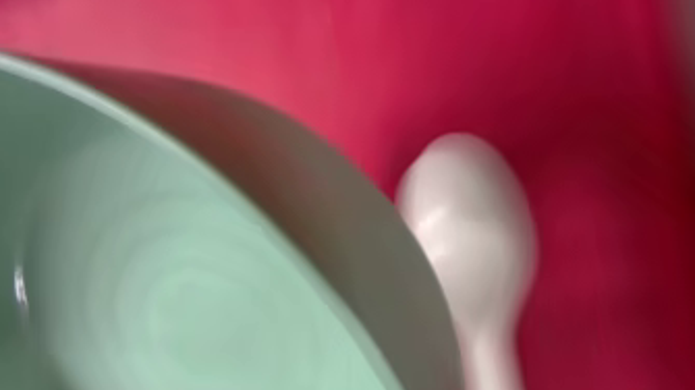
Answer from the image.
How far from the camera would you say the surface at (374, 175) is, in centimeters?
It's about 21.4 centimeters away.
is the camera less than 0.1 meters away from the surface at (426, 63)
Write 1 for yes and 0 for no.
0
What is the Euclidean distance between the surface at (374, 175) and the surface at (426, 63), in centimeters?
Around 3.8 centimeters, point to point.
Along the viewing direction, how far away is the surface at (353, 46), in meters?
0.211 meters or so.
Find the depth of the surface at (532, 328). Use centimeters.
The surface at (532, 328) sits about 20.3 centimeters away.
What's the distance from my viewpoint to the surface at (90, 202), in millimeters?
117 millimeters.
